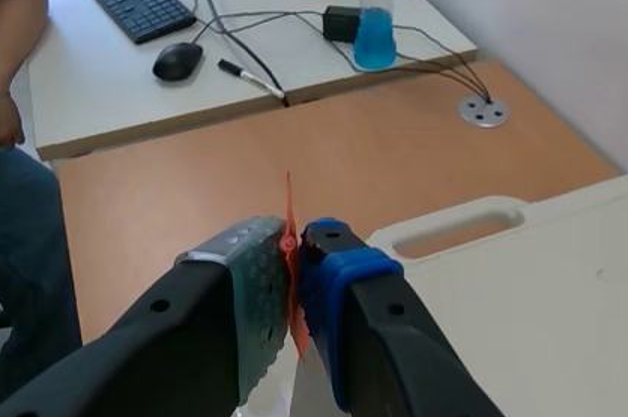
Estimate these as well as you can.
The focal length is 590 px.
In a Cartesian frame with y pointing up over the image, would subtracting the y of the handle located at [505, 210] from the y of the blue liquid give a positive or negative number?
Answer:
positive
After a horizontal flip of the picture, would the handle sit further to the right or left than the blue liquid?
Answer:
left
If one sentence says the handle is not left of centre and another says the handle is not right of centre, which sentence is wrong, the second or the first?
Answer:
the second
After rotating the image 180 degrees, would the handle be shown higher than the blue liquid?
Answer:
yes
